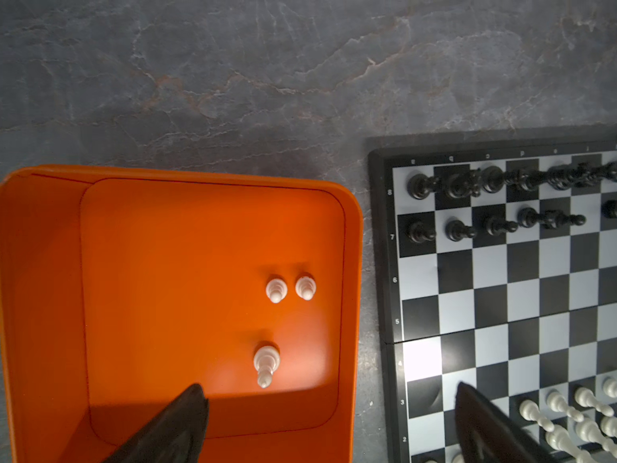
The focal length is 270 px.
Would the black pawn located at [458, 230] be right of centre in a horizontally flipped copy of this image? no
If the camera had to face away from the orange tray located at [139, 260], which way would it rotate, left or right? right
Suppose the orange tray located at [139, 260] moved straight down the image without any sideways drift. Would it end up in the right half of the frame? no
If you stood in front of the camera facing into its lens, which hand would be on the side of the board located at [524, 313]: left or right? left
